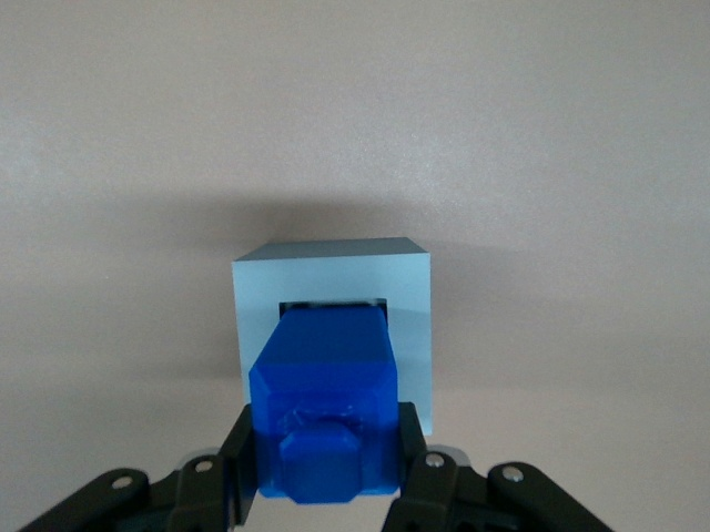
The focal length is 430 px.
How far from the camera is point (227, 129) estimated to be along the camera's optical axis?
263 mm

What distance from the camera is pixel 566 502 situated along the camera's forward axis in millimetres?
88

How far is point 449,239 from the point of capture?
27.7 cm

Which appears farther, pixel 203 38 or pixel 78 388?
pixel 78 388

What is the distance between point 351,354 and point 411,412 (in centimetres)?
2.7

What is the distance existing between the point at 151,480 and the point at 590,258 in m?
0.335

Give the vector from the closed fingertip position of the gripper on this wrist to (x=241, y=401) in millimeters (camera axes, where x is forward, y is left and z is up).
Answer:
(133, 70, -38)

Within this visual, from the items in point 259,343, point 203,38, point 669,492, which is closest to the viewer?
point 259,343

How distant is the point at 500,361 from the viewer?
11.39 inches

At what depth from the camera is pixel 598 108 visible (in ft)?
0.879

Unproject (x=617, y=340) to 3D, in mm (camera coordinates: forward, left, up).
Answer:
(290, -176, -51)

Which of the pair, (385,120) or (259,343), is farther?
(385,120)

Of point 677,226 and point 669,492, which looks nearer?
point 677,226

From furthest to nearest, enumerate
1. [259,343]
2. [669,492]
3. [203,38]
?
[669,492], [203,38], [259,343]

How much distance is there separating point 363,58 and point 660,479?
14.04 inches

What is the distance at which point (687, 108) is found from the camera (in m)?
0.269

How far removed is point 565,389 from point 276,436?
23.9cm

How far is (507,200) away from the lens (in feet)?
0.900

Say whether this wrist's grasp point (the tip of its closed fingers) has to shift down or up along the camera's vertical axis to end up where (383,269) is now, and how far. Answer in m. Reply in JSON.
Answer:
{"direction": "up", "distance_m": 0.052}

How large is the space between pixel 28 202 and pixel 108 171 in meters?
0.055

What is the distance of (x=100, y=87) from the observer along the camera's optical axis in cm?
25.7

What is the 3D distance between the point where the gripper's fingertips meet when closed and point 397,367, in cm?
5.9

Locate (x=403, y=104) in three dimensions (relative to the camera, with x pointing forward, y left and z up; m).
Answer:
(0.264, -0.027, 0.101)

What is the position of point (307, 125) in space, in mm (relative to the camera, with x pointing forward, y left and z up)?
(264, 32, 87)

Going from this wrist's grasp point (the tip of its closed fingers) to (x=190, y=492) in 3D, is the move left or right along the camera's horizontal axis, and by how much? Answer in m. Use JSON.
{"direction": "left", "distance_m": 0.029}

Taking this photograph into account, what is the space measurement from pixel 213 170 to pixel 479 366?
21.6 centimetres

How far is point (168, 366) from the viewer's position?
283 millimetres
